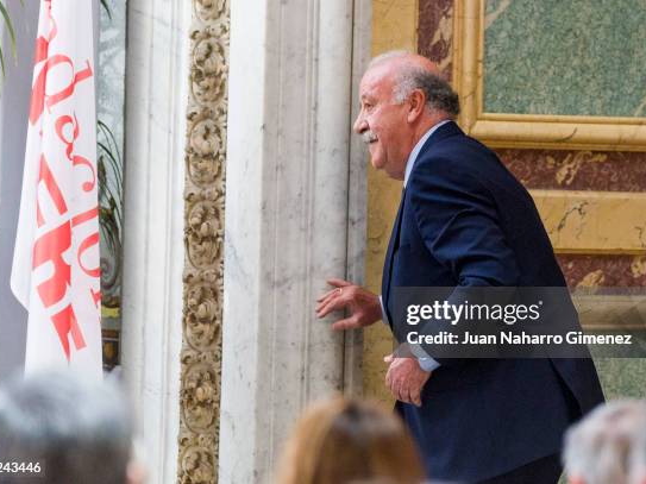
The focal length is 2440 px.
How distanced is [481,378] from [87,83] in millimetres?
1532

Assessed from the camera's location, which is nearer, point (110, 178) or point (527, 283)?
point (527, 283)

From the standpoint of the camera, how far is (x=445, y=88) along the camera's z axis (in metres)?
6.60

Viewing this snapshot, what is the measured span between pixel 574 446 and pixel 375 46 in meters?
3.89

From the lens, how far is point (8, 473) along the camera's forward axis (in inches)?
130

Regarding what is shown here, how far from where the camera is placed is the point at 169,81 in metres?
7.48

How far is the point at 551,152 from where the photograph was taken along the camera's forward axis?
7.56 meters

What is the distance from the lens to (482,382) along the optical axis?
622 centimetres

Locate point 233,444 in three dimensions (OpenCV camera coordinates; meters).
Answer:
(-0.26, 0.59, 7.13)

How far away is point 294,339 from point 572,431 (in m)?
3.53

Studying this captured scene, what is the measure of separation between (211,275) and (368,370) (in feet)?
1.79

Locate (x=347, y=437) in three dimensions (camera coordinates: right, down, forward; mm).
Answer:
(32, 254, 3177)

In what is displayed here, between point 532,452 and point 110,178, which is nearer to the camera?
point 532,452

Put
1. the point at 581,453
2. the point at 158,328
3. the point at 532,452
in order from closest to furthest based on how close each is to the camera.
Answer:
the point at 581,453
the point at 532,452
the point at 158,328

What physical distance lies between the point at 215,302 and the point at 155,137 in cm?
62

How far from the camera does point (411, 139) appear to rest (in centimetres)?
654

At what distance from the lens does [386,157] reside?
21.6 feet

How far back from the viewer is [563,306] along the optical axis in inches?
255

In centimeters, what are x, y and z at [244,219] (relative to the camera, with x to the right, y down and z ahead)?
(-23, -7, 710)

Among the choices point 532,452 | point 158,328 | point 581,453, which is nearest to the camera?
point 581,453

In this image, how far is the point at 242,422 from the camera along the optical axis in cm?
710

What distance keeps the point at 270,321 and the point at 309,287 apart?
152mm

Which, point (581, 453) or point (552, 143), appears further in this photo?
point (552, 143)
